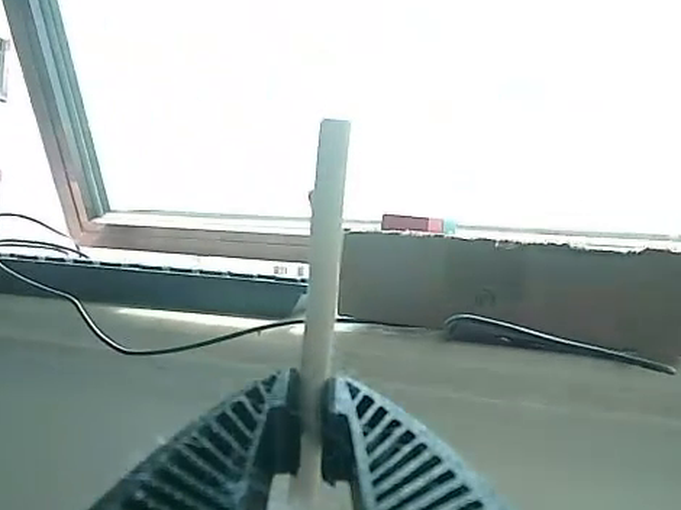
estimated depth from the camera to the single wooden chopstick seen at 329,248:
12.3 cm
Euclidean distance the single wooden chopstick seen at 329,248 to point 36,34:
72.9 cm
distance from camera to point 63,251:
47.6 cm
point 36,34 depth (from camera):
72.7 cm
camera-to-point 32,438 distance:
45.2 cm
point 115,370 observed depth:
42.5 cm
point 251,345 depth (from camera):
36.0 cm
